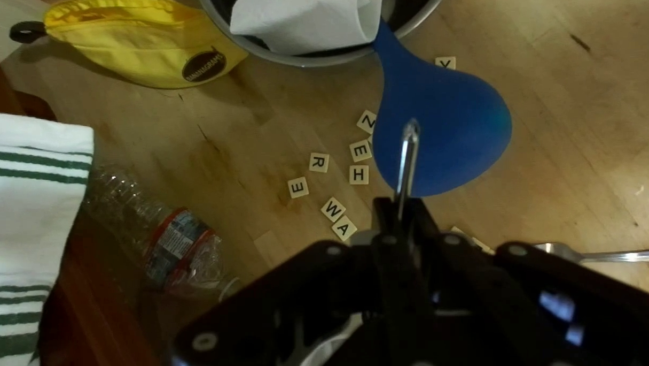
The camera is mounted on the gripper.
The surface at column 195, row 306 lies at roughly 41.2 centimetres from the camera.
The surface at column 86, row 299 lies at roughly 27.3 centimetres from the camera.
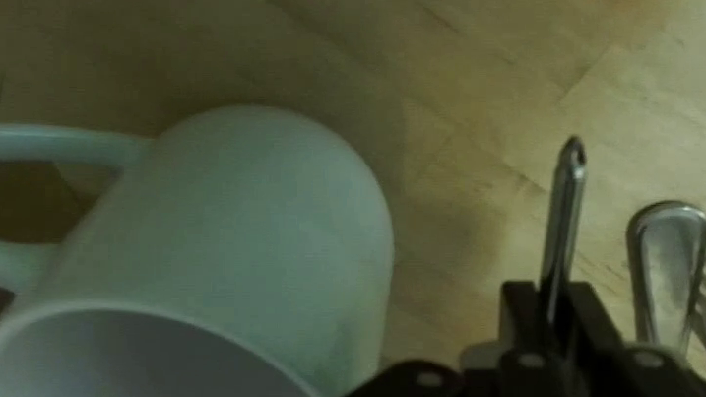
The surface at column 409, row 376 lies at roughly 11.7 centimetres from the camera.
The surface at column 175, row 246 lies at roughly 14.7 centimetres from the camera.
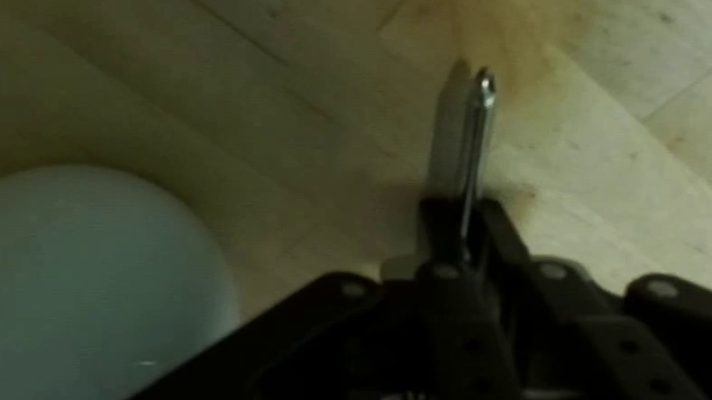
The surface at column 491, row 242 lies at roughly 14.7 centimetres from the camera.
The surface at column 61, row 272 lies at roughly 12.6 centimetres from the camera.
